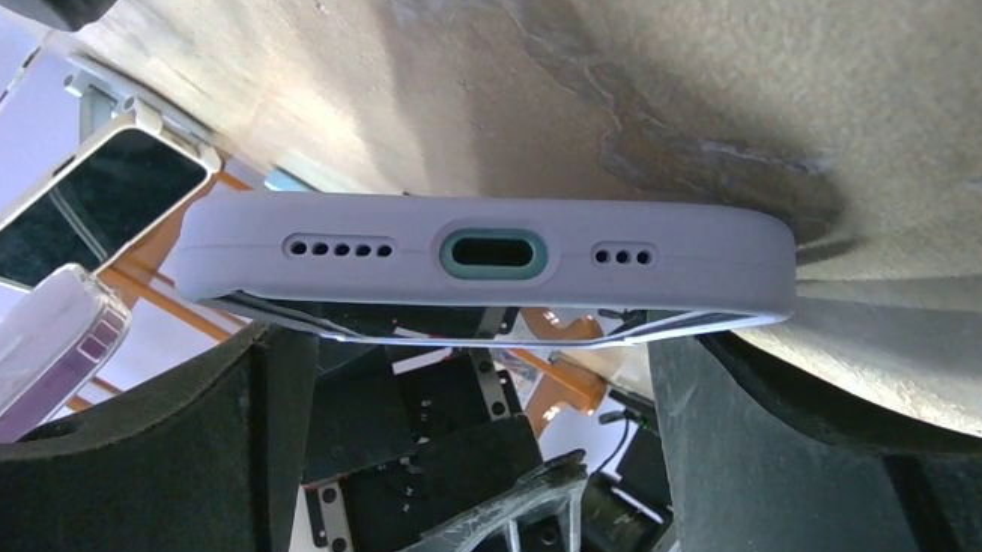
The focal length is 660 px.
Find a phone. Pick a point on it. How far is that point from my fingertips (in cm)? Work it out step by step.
Where the fingertips would meet: at (486, 301), depth ≈ 15.0 cm
Phone: at (137, 167), depth ≈ 41.2 cm
Forward = object depth − fingertip depth = 41.2 − 15.0 = 26.2 cm
Right of the fingertips ≈ -22.4 cm
Down from the fingertips ≈ -5.8 cm
Straight-line distance = √(forward² + right² + down²) = √(26.2² + (-22.4)² + (-5.8)²) = 35.0 cm
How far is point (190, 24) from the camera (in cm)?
16.0
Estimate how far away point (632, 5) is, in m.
0.054
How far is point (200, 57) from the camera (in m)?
0.198
